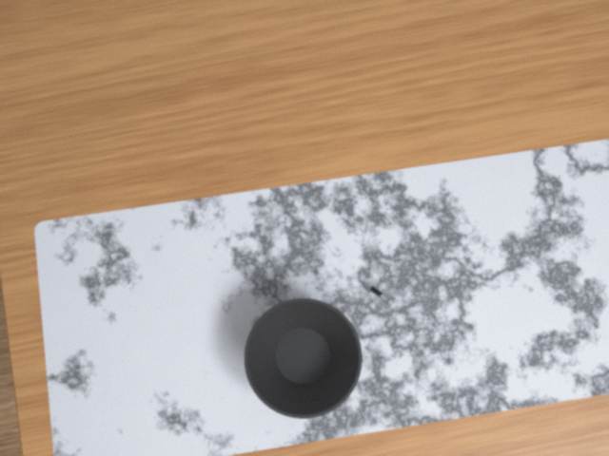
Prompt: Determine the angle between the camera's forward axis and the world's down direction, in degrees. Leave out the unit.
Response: 9

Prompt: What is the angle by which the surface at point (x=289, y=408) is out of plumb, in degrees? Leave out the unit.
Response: 31

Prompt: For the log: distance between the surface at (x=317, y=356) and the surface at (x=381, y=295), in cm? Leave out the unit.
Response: 7.9

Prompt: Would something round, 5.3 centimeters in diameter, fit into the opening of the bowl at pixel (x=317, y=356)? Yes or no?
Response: Yes.

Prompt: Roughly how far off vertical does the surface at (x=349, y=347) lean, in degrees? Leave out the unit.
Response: 31

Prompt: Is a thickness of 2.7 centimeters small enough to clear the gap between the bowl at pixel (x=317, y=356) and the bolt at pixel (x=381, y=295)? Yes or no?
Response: Yes.

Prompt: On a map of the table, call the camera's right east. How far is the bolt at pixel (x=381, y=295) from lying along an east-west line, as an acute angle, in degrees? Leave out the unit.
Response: 35

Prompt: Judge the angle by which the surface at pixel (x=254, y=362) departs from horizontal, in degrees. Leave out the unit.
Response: 59

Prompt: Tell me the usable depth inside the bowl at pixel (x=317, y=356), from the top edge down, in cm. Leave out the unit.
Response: 3.7

